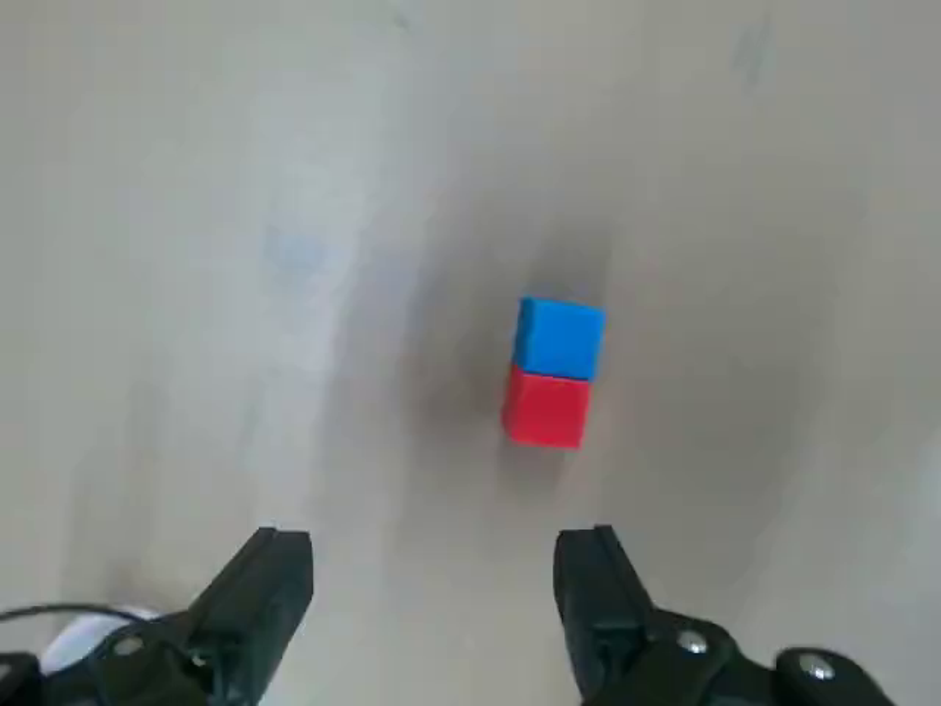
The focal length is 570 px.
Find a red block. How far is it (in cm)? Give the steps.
Location: (544, 408)
Opposite edges: (538, 445), (551, 377)
Apparent span = √((551 - 538)² + (445 - 377)²) = 69 px
True span ≈ 3.3 cm
Distance from the camera = focal length · true span / apparent span = 570 · 3.3 / 69 = 27.3 cm
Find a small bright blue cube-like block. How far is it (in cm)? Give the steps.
Location: (556, 331)
Opposite edges: (517, 333), (600, 344)
Apparent span = √((600 - 517)² + (344 - 333)²) = 84 px
True span ≈ 4.1 cm
Distance from the camera = focal length · true span / apparent span = 570 · 4.1 / 84 = 27.8 cm
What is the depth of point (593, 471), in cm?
32.3
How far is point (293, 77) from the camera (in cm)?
27.4
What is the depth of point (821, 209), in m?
0.314
